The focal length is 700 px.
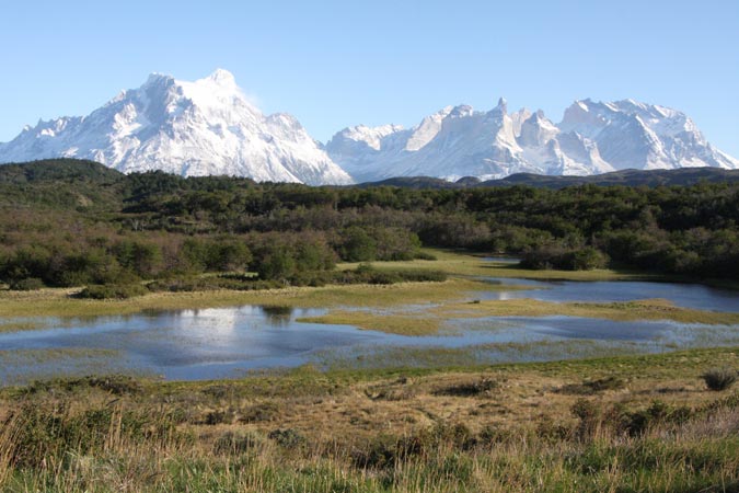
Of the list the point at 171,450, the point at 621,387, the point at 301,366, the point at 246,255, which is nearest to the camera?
the point at 171,450

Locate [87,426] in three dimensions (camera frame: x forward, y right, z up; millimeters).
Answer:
(10484, -4247, -2708)

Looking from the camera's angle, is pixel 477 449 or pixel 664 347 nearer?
pixel 477 449

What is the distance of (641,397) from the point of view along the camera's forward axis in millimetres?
18266

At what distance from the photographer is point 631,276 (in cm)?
6444

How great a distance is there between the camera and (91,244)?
176ft

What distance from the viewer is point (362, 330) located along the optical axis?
32969 millimetres

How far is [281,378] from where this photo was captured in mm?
22469

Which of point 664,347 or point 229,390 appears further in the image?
point 664,347

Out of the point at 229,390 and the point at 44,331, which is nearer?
the point at 229,390

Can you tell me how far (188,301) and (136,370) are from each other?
18781 mm

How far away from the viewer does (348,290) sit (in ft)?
161

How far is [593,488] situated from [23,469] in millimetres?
6463

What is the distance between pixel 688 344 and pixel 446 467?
1001 inches

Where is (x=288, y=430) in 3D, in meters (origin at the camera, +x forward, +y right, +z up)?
(14.41, -1.67, -3.79)

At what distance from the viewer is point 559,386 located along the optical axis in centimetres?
2053

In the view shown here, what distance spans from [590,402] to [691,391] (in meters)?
4.65

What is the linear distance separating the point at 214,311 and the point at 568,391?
2410 cm

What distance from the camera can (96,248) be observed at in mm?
52250

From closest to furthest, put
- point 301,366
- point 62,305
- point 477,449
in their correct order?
point 477,449
point 301,366
point 62,305

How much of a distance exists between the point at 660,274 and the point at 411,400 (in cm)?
5489

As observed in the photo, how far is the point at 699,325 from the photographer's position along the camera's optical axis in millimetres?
36156

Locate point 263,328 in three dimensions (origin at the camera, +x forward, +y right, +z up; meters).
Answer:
(33.38, -5.08, -3.90)
